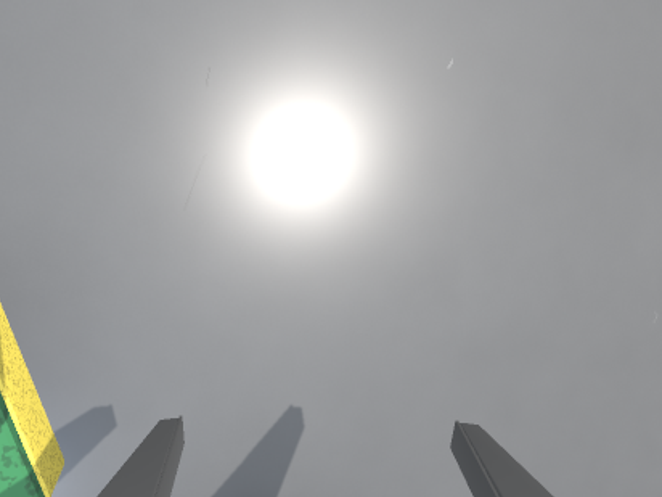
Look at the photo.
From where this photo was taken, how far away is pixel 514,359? Approximately 7.9 inches
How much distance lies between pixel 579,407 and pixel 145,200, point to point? Approximately 7.9 inches
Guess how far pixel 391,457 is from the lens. Approximately 7.2 inches
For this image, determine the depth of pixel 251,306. Approximately 6.4 inches
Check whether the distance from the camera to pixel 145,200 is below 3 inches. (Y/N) N
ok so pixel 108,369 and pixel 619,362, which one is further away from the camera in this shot Pixel 619,362
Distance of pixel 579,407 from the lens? Approximately 8.4 inches
